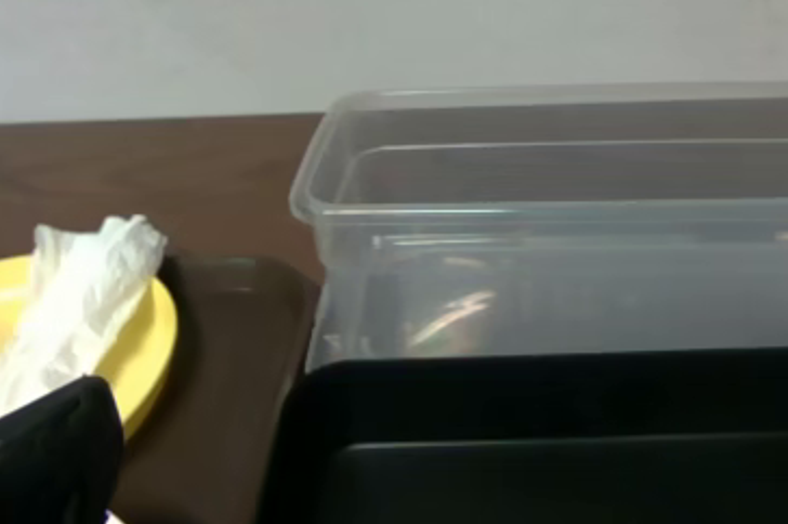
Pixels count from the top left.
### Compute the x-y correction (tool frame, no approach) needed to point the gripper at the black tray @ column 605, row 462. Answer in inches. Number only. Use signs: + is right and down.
+2.4, +6.2

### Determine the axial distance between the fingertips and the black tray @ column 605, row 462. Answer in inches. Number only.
5.8

